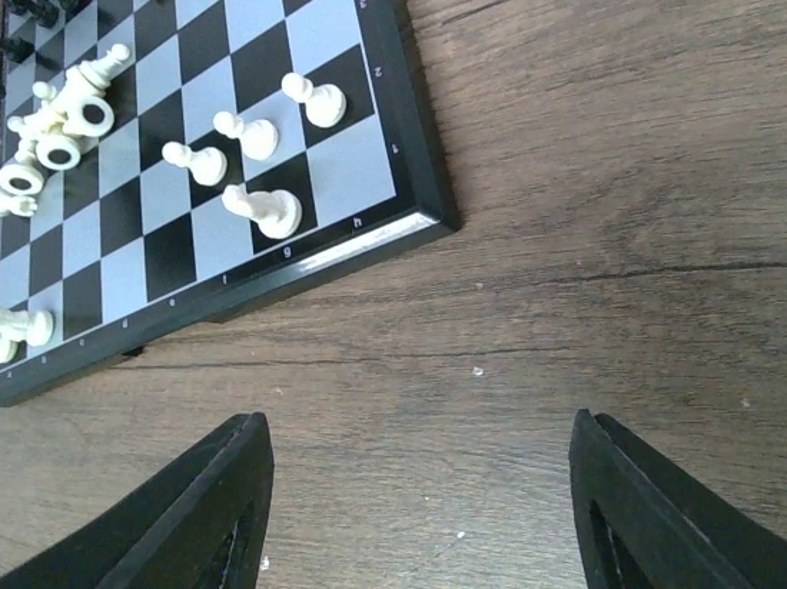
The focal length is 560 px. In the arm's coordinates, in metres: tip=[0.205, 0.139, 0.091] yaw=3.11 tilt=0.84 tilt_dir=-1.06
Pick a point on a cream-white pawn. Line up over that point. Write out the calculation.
Cream-white pawn: at (205, 163)
Where the gripper would land: (558, 424)
Offset right in the image ≈ -0.129 m
Offset up in the image ≈ 0.098 m
Image right, in the arm's axes = (cos(yaw), sin(yaw)) = (cos(3.11), sin(3.11)) = (-1.000, 0.032)
Image up, in the arm's axes = (-sin(yaw), cos(yaw)) = (-0.032, -1.000)
Move = offset right * image right + offset up * image up = -0.129 * (-1.000, 0.032) + 0.098 * (-0.032, -1.000) = (0.126, -0.102) m
Goal = tip + move = (0.205, 0.139) + (0.126, -0.102) = (0.331, 0.037) m
Length of the move = sqrt(0.126^2 + (-0.102)^2) = 0.162 m
Lined up to begin with (within 0.02 m)? 0.162 >= 0.02, so no
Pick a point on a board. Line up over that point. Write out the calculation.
Board: at (132, 252)
Where the gripper would land: (558, 424)
Offset right in the image ≈ -0.183 m
Offset up in the image ≈ 0.070 m
Image right, in the arm's axes = (cos(yaw), sin(yaw)) = (cos(3.11), sin(3.11)) = (-1.000, 0.032)
Image up, in the arm's axes = (-sin(yaw), cos(yaw)) = (-0.032, -1.000)
Move = offset right * image right + offset up * image up = -0.183 * (-1.000, 0.032) + 0.070 * (-0.032, -1.000) = (0.181, -0.076) m
Goal = tip + move = (0.205, 0.139) + (0.181, -0.076) = (0.386, 0.063) m
Length of the move = sqrt(0.181^2 + (-0.076)^2) = 0.196 m
Lined up to begin with (within 0.02 m)? 0.196 >= 0.02, so no
